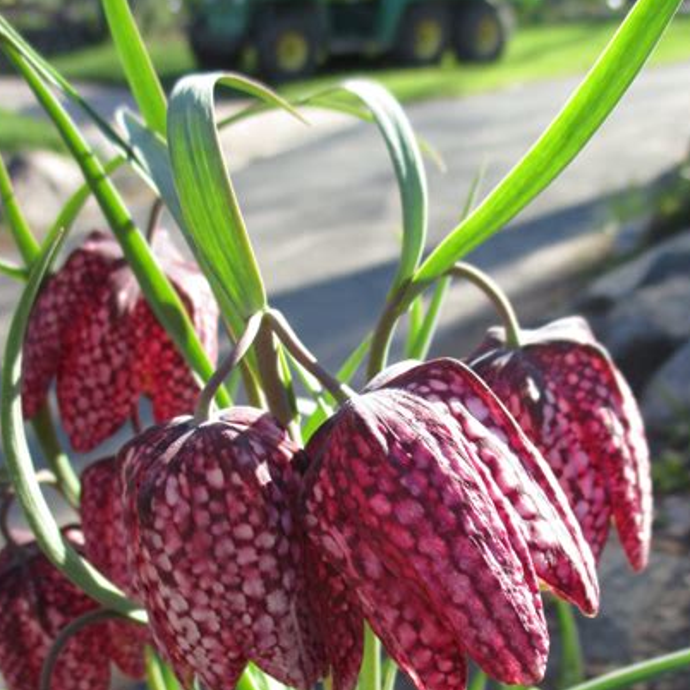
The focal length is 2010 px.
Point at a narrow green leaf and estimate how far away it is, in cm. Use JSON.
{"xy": [24, 462], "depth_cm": 26.3}
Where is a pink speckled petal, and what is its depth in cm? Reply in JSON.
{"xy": [429, 524], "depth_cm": 23.1}
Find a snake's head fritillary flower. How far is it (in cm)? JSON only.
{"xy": [441, 532], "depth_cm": 23.1}
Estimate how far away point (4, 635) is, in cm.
29.5
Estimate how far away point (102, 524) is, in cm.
28.8
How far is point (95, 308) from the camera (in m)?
0.29
